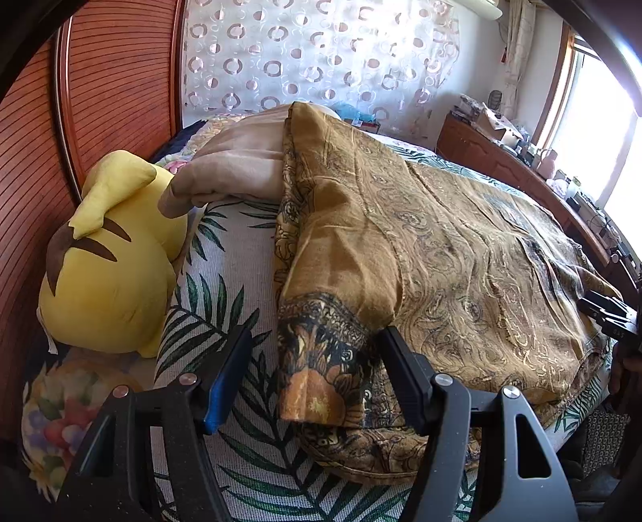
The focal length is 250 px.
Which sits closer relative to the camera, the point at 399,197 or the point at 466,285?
the point at 466,285

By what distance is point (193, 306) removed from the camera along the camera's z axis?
0.406 ft

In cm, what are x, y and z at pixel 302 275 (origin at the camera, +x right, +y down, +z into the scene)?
(-0.5, 0.2, 10.7)

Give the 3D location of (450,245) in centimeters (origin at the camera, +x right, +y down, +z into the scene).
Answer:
(9.8, -1.8, 16.0)

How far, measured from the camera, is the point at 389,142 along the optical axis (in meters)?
1.163

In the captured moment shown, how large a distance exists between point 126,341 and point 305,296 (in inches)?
11.47

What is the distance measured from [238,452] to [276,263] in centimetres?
10.1

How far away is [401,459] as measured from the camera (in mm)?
76

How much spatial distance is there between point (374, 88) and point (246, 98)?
0.951m

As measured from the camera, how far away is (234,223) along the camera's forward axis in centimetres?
17.1

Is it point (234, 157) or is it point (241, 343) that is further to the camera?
point (234, 157)

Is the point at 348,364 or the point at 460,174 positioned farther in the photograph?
the point at 460,174

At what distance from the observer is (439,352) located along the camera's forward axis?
0.384 feet

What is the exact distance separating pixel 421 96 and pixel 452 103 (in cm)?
29.6

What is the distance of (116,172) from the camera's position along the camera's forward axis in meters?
0.265

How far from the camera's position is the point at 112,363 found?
9.93 inches

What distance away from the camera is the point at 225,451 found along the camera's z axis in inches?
3.10

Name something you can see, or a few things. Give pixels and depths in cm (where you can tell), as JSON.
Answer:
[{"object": "wooden headboard", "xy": [112, 88]}, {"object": "leaf-print bedsheet", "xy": [225, 249], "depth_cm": 15.3}, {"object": "yellow plush toy", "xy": [112, 265], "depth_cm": 23.8}, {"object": "beige folded blanket", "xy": [241, 165], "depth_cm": 17.1}, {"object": "mustard-brown patterned garment", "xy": [441, 249], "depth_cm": 15.5}]
